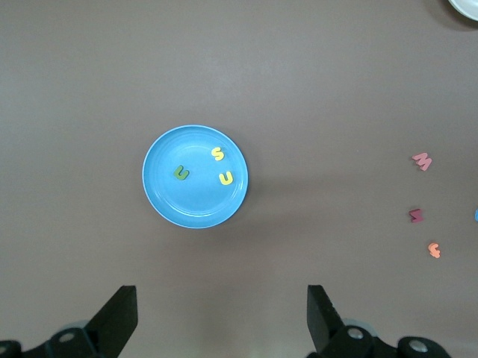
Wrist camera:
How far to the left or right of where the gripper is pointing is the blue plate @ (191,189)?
From here, 8.7 cm to the left.
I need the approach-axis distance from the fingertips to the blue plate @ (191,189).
40.0 cm ahead.
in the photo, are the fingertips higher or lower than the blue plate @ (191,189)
The fingertips are lower in the photo.
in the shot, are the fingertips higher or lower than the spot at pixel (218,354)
In the shot, the fingertips appear higher than the spot at pixel (218,354).
